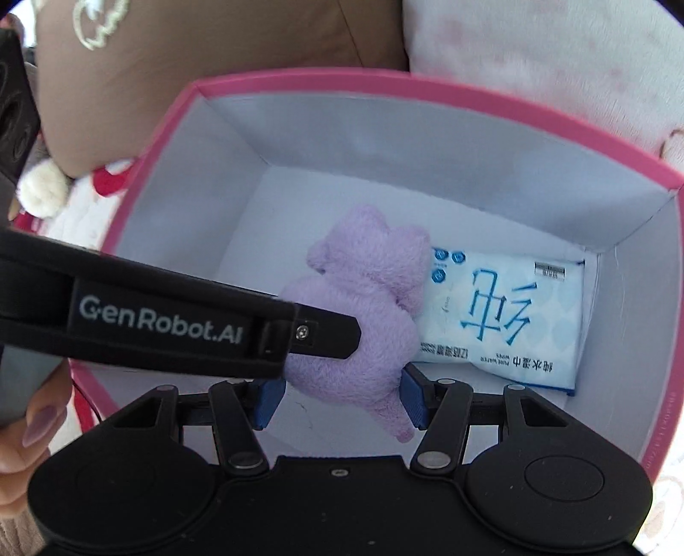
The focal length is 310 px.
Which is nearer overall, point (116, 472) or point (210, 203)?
point (116, 472)

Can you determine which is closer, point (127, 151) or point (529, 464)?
point (529, 464)

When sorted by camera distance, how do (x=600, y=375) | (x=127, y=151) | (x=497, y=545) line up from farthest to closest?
(x=127, y=151), (x=600, y=375), (x=497, y=545)

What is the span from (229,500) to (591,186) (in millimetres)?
197

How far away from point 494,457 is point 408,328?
8.2cm

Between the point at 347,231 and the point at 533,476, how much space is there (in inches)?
5.45

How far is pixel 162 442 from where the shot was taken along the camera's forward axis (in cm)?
6.4

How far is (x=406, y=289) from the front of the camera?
162mm

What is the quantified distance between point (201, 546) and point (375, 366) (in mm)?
104

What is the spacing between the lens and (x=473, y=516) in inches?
1.83

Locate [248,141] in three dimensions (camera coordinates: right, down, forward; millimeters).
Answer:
(-72, -123, 227)

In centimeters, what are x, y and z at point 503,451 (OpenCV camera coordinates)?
(4.0, 3.7, 6.3)

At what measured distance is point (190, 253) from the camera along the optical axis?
0.22 m

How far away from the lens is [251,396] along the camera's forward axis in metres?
0.11

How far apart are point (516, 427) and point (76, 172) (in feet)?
1.92

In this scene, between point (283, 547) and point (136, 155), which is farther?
point (136, 155)

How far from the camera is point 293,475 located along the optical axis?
2.37 inches

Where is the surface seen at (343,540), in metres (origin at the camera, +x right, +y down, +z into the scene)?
(0.001, 0.042, 0.043)

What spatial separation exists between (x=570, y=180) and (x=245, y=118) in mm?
215

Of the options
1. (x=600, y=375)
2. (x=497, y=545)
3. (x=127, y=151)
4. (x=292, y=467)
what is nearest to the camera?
(x=497, y=545)

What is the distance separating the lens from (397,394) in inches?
5.54

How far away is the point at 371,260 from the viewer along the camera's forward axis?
0.16m

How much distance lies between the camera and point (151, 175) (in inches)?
6.73
